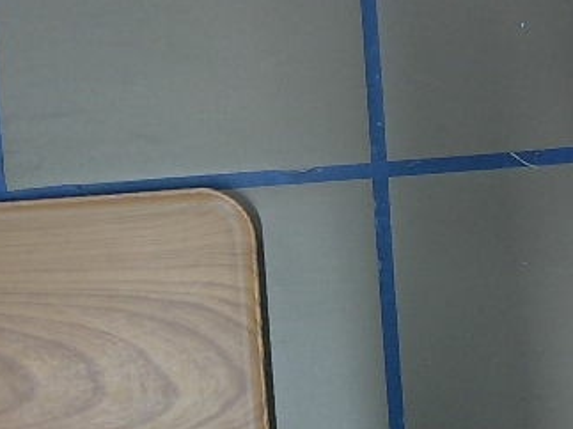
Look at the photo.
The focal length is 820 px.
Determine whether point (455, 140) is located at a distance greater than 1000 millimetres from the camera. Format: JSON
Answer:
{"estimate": false}
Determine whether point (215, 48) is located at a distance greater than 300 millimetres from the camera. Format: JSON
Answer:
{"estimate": true}
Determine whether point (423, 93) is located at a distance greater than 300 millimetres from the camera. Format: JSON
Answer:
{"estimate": true}
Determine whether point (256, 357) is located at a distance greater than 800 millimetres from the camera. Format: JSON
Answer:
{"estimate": false}
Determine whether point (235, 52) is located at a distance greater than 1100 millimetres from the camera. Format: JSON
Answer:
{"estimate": false}
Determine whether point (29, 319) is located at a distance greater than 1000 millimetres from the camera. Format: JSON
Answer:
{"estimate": false}
